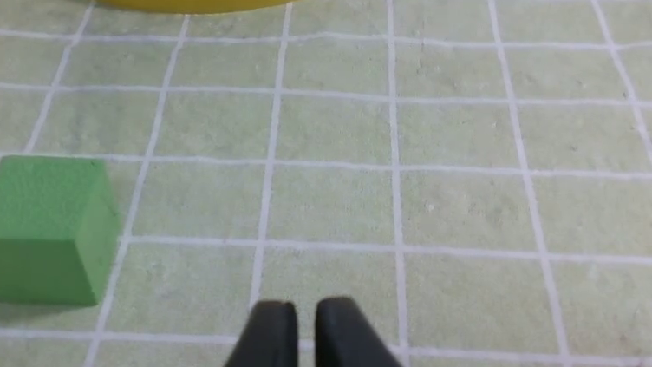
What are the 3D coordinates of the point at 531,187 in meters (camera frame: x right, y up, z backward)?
(0.074, -0.001, -0.292)

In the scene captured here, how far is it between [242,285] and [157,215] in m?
0.044

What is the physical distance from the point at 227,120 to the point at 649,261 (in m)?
0.162

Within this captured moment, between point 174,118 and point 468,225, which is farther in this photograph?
point 174,118

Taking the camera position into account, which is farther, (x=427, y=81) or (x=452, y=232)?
(x=427, y=81)

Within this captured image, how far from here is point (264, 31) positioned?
35.9 centimetres

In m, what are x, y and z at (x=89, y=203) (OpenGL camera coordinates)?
(-0.073, -0.006, -0.238)

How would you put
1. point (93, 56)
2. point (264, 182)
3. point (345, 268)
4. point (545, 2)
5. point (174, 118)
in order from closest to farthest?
point (345, 268)
point (264, 182)
point (174, 118)
point (93, 56)
point (545, 2)

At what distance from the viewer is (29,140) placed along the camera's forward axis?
1.004ft

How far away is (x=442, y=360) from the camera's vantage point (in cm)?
24.2

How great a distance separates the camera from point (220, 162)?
0.980ft

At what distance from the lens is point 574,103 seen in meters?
0.325

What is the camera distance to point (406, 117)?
12.53 inches

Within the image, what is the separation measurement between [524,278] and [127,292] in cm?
13.0

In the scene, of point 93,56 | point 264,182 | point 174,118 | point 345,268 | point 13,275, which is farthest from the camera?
point 93,56

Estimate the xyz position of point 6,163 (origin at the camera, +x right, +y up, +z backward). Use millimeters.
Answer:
(-103, 6, -248)

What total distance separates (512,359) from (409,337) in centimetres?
3.1

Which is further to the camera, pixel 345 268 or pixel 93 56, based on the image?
pixel 93 56

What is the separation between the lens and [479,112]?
0.321m

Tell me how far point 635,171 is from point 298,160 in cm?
12.4

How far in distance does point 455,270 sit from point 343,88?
101 mm

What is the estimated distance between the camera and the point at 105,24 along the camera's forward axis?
0.363 m

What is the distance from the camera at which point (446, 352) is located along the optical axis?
0.244 metres
